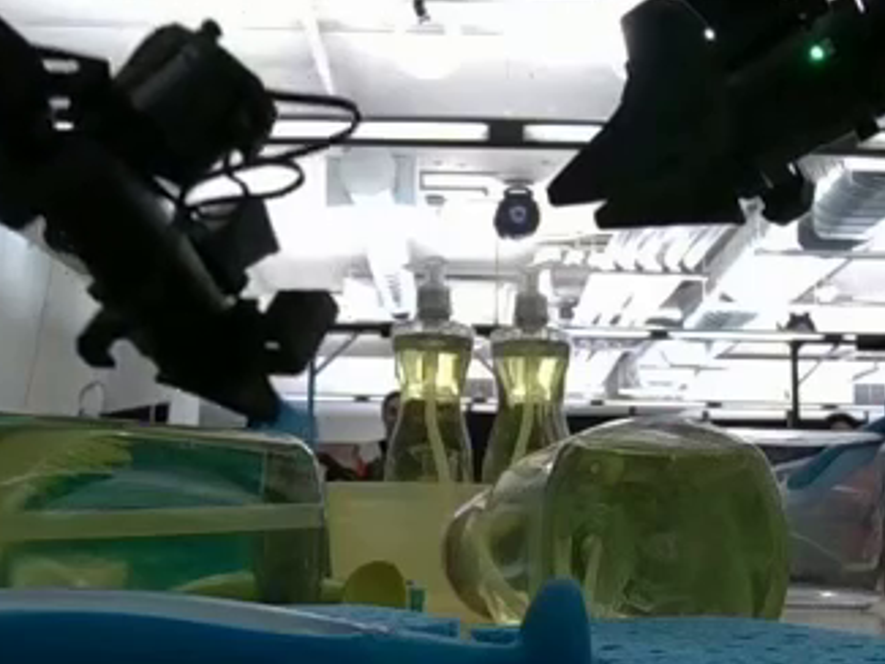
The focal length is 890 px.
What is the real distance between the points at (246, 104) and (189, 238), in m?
0.080
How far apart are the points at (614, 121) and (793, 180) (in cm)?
11.8
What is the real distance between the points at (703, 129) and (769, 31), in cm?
8.7
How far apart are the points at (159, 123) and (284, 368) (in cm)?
14.1
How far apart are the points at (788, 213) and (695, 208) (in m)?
0.056
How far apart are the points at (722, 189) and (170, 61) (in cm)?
30.2
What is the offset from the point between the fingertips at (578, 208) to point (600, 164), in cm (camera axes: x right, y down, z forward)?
0.4, -0.6, -5.1
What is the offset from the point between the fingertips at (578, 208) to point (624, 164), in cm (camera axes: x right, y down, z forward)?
1.4, -0.4, -5.9
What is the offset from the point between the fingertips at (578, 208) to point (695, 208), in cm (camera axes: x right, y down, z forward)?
6.2, 0.0, -0.1
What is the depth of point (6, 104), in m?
0.436
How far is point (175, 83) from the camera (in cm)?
46.8
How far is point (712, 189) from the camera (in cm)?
47.1
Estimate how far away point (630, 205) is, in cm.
49.0
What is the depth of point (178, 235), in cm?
49.0
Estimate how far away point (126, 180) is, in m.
0.457
